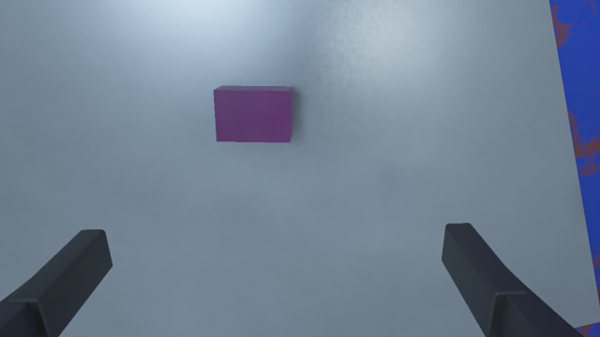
Please report the distance between the lens and the block seen at column 253, row 113. I need it in mm.
Its depth is about 179 millimeters.

Taking depth into account, what's the distance between the block seen at column 253, row 113 and point column 528, row 155? I need it in mm.
137 millimeters or so.

Tell me how far into the scene point column 528, row 155 sits, measured from the camera. I need it in mm.
196 millimeters, roughly.

Taking depth into account, what's the distance between point column 543, row 48 and point column 373, row 167? I need it in mm.
Estimated: 94 millimeters.

Camera distance of point column 543, row 48? I need it in mm.
Looks like 180 millimeters.

From where this photo was taken, how far away is point column 373, row 167? I need it in mm.
Its depth is about 201 millimeters.

From the camera, how far is point column 402, row 113? I need it in mm.
192 millimeters.

Point column 80, row 171 from point column 412, row 316, distance? I need it in mm.
About 201 millimeters.

